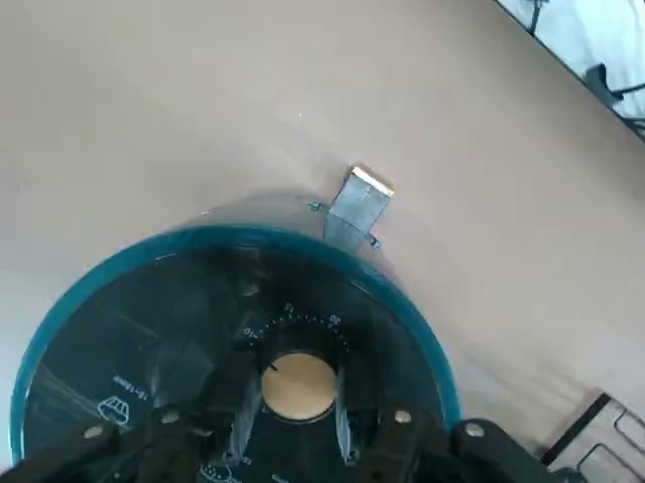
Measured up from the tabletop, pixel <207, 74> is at 0.0 centimetres.
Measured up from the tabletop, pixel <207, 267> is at 26.0 centimetres.
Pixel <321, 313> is 26.1 centimetres above the tabletop.
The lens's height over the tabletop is 42.4 centimetres.
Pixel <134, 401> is 26.1 centimetres above the tabletop.
